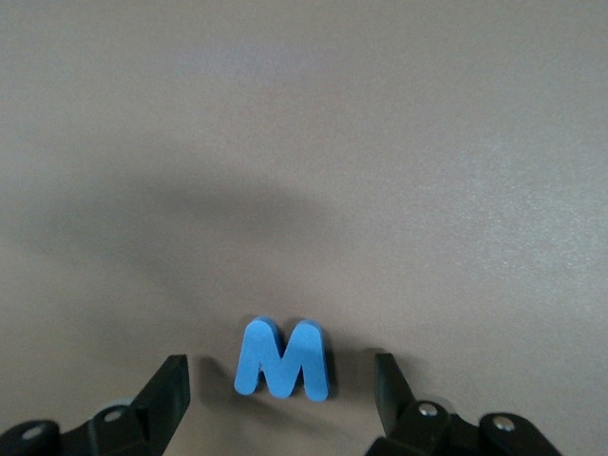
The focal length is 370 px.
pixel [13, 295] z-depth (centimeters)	17
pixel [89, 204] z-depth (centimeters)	17
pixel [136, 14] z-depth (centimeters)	16
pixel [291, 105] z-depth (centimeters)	16
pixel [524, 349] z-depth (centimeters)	15
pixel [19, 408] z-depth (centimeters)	17
